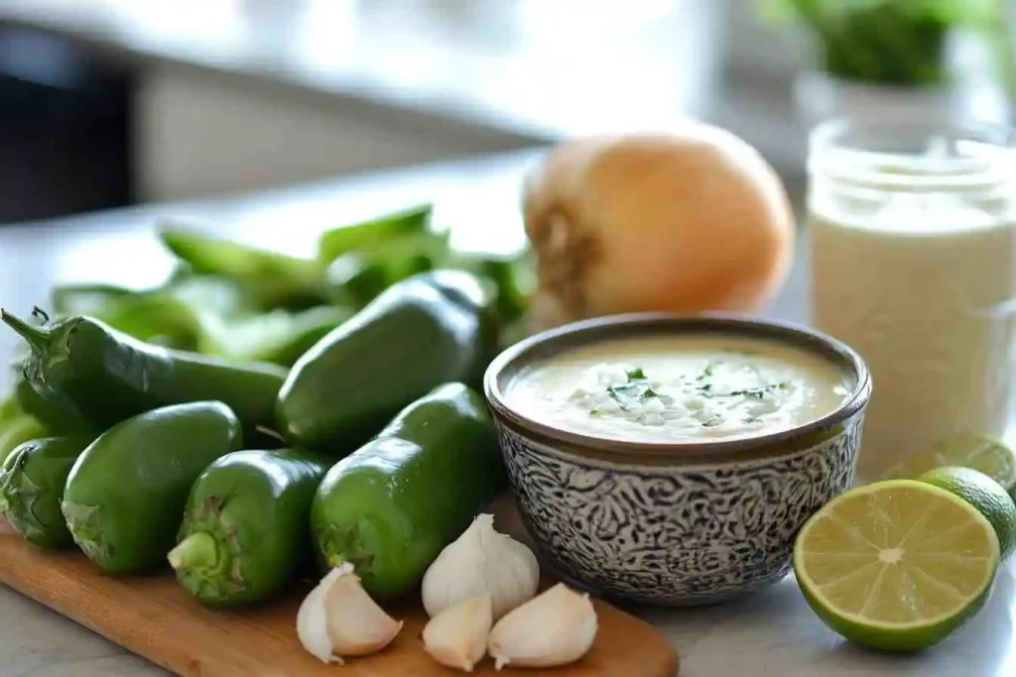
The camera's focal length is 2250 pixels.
What is the depth value of pixel 654,160 in mm? -> Estimated at 786 millimeters.
What's the depth of the yellow onion @ 655,225 in this frame in mm? -> Somewhere near 777 millimeters.
Give an estimate of the distance between the yellow onion @ 655,225 and the lime wedge @ 895,563. Measure in mm. -> I get 203 millimeters.
Are the camera and the lime wedge @ 895,563 separated by more than 1000 millimeters? -> no
Camera distance of the green jalapeño pepper @ 387,360 in mm? -> Approximately 700 millimeters.
Could you estimate how far the patterned ceramic bowl @ 674,484 is from the camera in mm? -> The depth is 612 millimeters.
